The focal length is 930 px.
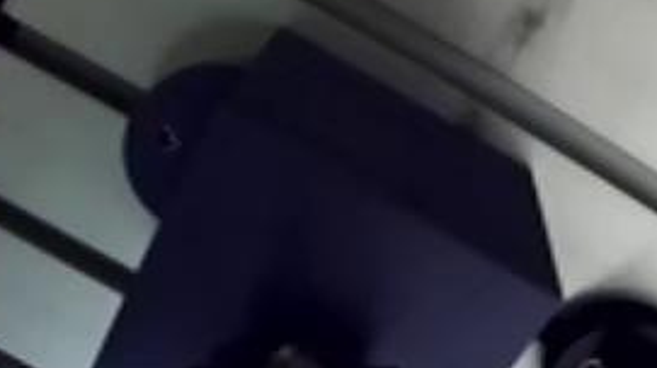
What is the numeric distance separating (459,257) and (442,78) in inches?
2.87

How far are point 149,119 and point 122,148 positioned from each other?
11 millimetres

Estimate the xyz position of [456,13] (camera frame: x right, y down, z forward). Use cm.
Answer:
(3.1, -4.2, 22.5)

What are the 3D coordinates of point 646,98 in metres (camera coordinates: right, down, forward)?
(0.080, -0.023, 0.227)

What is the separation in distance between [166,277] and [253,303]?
18mm

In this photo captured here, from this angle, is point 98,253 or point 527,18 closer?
point 527,18

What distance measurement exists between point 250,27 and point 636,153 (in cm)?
10.4

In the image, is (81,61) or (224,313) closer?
(224,313)

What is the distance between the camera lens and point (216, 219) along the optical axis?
0.573 feet

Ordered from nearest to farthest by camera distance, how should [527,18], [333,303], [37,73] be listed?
[333,303]
[527,18]
[37,73]

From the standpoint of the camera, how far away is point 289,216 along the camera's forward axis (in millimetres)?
173

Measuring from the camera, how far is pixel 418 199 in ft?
0.584

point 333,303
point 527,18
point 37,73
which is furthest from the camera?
point 37,73

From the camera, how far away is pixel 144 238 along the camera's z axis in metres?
0.258

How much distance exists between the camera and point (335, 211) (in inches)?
6.77

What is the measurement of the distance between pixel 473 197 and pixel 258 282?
50mm

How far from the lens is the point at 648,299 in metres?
0.248

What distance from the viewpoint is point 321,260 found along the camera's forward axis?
175 millimetres

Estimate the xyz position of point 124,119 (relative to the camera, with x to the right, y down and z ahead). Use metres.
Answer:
(-0.055, -0.018, 0.246)

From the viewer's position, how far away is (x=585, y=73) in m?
0.227

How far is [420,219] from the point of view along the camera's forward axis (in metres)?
0.172

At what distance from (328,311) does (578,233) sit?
0.309 ft

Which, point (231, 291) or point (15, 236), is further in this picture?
point (15, 236)
